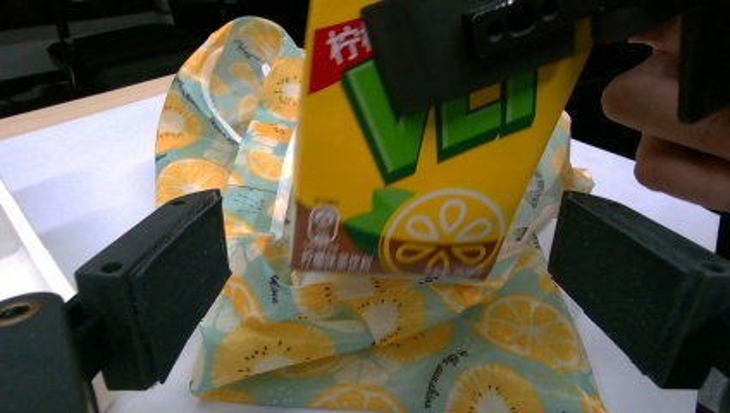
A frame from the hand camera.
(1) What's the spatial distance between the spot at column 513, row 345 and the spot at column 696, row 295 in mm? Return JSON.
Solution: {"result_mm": 119}
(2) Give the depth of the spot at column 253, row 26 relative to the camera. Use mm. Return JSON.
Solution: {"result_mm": 265}
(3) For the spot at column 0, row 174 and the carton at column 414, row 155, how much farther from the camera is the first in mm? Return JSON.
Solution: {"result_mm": 208}
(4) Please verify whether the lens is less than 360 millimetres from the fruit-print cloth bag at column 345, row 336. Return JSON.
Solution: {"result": true}
